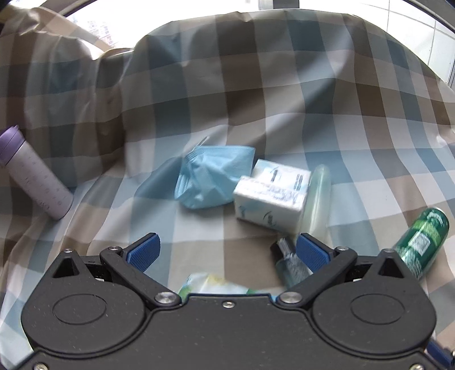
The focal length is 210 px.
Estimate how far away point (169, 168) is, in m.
0.286
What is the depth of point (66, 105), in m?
0.278
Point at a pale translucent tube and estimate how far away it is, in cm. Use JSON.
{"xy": [316, 210], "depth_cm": 22.5}
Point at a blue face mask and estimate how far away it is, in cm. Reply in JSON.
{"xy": [210, 171], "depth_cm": 24.3}
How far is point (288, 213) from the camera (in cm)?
20.1
